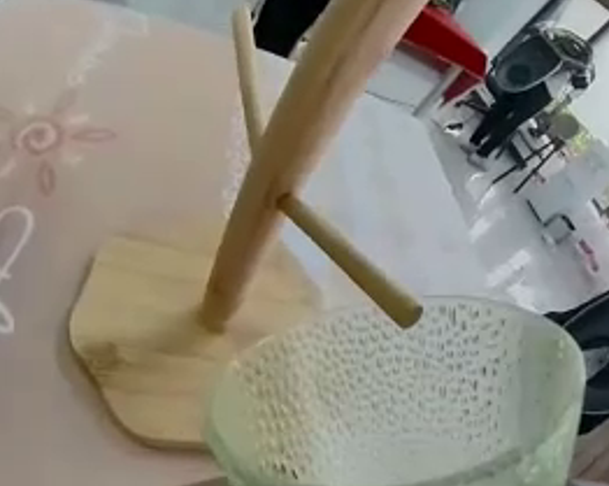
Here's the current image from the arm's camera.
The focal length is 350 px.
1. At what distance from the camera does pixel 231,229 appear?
6 inches.
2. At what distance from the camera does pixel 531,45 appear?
80 inches.
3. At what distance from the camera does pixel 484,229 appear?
83 inches.
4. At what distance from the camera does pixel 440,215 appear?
16 inches.
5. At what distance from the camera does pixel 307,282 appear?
10 inches.
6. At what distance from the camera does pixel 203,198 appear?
11 inches.
